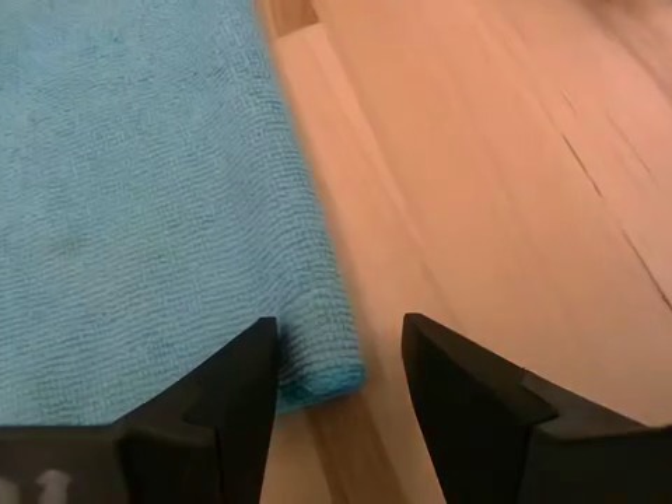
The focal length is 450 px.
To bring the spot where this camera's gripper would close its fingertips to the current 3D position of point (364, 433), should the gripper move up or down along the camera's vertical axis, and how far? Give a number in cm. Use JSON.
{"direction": "down", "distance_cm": 2.2}

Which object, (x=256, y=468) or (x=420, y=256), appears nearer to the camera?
(x=256, y=468)

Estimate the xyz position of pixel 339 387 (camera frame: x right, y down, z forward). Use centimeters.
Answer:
(0.1, 3.1, 10.5)

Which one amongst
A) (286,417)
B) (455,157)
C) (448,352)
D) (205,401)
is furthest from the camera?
(455,157)

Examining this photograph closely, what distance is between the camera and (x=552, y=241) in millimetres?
121

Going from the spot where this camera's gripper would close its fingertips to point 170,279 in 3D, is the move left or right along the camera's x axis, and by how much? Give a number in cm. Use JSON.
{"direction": "left", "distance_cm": 4.6}

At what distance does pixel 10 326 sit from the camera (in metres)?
0.117

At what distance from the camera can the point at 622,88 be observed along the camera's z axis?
0.137 m

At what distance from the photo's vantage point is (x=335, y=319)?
0.355 ft

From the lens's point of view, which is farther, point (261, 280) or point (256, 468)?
point (261, 280)

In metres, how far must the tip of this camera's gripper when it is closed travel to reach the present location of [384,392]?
0.018

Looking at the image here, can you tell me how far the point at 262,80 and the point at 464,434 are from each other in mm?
116

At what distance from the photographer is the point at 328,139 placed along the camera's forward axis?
139 mm

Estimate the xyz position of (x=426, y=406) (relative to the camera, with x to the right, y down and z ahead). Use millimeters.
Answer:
(18, 31, 92)

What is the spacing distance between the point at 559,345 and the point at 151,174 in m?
0.120

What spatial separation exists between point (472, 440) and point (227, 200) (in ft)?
0.291

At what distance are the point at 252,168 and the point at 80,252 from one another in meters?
0.056

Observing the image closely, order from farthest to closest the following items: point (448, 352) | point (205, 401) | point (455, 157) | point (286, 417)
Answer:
point (455, 157)
point (286, 417)
point (448, 352)
point (205, 401)

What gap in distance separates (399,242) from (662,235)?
64 mm

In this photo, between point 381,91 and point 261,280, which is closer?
point 261,280

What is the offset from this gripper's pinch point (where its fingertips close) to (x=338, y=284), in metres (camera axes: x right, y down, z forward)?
(0.000, -0.012, 0.004)

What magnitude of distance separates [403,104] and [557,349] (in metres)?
0.081

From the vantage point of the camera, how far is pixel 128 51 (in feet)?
0.508

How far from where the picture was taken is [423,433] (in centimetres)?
9.3

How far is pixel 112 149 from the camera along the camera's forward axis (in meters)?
0.139

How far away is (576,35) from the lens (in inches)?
5.73

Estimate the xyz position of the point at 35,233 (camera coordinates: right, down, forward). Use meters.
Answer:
(-0.091, -0.006, 0.129)
